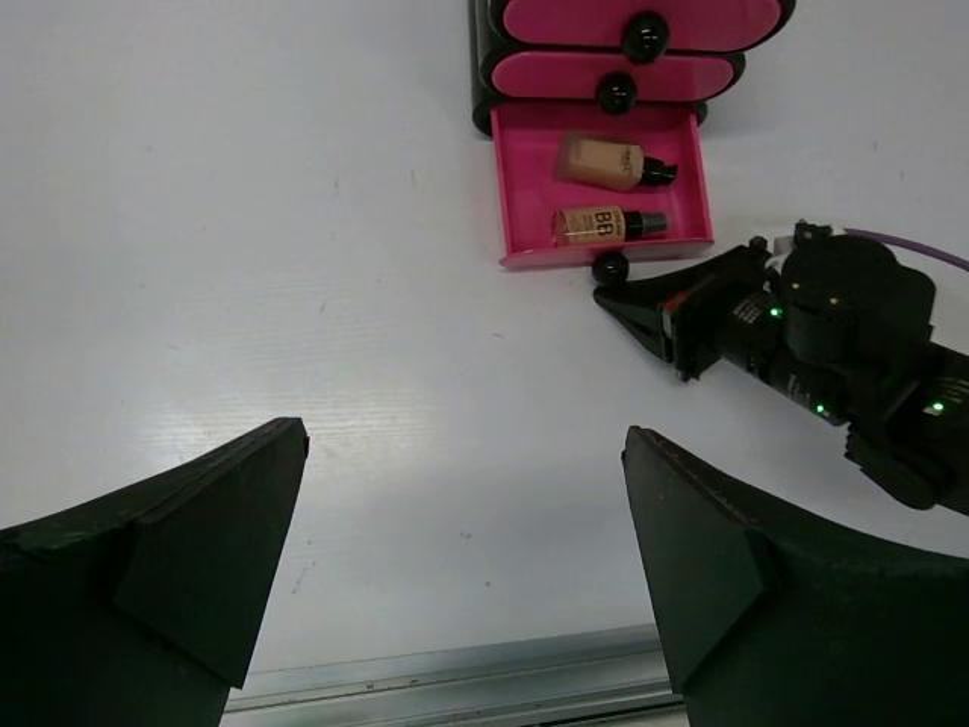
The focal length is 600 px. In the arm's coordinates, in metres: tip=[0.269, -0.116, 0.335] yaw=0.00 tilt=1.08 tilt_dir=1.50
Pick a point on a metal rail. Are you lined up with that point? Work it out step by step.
Metal rail: pixel (454, 674)
Spot straight below the gripper: (421, 469)
Error right in the image ≈ 0.030 m
Error up in the image ≈ -0.154 m
Image right, in the arm's axes = (cos(yaw), sin(yaw)) = (cos(0.00), sin(0.00)) = (1.000, 0.000)
Image up, in the arm's axes = (-sin(yaw), cos(yaw)) = (0.000, 1.000)
Move = error right × image right + error up × image up = 0.030 × (1.000, 0.000) + (-0.154) × (0.000, 1.000) = (0.030, -0.154) m
Goal = tip + move = (0.269, -0.116) + (0.030, -0.154) = (0.299, -0.270) m
Distance to move = √(0.030² + (-0.154)²) = 0.157 m
Lined up (within 0.02 m)? 0.157 ≥ 0.02, so no
